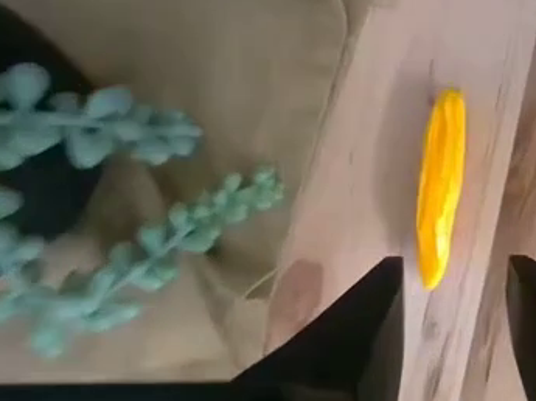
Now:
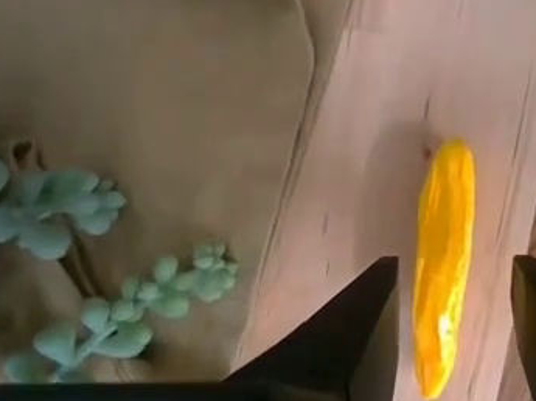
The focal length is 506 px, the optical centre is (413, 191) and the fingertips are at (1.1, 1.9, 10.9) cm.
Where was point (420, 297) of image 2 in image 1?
[422, 205]
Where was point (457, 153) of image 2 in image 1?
[451, 97]
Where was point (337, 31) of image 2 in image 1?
[365, 8]
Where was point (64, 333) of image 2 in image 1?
[156, 229]
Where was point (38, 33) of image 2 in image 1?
[141, 7]
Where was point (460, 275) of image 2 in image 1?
[453, 189]
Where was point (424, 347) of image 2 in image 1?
[424, 245]
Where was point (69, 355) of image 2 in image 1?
[159, 246]
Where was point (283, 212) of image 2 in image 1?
[319, 144]
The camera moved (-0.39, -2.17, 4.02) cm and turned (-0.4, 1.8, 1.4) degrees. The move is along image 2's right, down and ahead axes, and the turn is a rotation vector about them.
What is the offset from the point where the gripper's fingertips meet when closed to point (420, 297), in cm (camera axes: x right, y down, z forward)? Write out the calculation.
Match in image 1: (422, 205)
Lens distortion: small
Corrected for the turn = (422, 205) rotated by (0.4, -1.8, -1.4) degrees = (406, 201)
Parallax in y = 201 - 297 = -96 px
Pixels from centre = 201 - 191 = 10 px
Depth = (focal length * move down - pixels from centre * move ahead) / parallax = (506 * (-2.17) - 10 * 4.02) / (-96) = (-1098.02 - 40.2) / (-96) = -1138.22 / (-96) = 11.9 cm
Right of the camera = (x - centre x) * depth / focal length = (420 - 413) * 11.9 / 506 = 0.2 cm
Down from the camera = (y - centre y) * depth / focal length = (297 - 191) * 11.9 / 506 = 2.5 cm
Offset = (right, down, depth) - fingertips = (0.2, 2.5, 11.9) - (1.1, 1.9, 10.9) = (-0.9, 0.6, 1.0) cm
Between the fingers? maybe
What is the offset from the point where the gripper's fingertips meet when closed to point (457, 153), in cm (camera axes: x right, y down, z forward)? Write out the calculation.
Match in image 1: (451, 97)
Lens distortion: small
Corrected for the turn = (451, 97) rotated by (0.4, -1.8, -1.4) degrees = (433, 93)
Parallax in y = 93 - 153 = -60 px
Pixels from centre = 93 - 191 = -98 px
Depth = (focal length * move down - pixels from centre * move ahead) / parallax = (506 * (-2.17) - (-98) * 4.02) / (-60) = (-1098.02 - (-393.96)) / (-60) = -704.06 / (-60) = 11.7 cm
Right of the camera = (x - centre x) * depth / focal length = (457 - 413) * 11.7 / 506 = 1.0 cm
Down from the camera = (y - centre y) * depth / focal length = (153 - 191) * 11.7 / 506 = -0.9 cm
Offset = (right, down, depth) - fingertips = (1.0, -0.9, 11.7) - (1.1, 1.9, 10.9) = (-0.1, -2.8, 0.8) cm
Between the fingers? no
